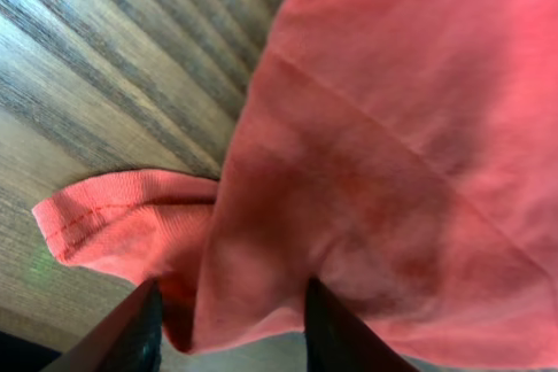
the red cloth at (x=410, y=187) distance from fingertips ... 2 in
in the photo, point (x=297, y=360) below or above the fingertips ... below
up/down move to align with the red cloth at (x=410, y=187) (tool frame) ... 1 in up
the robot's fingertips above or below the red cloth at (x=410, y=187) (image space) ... below
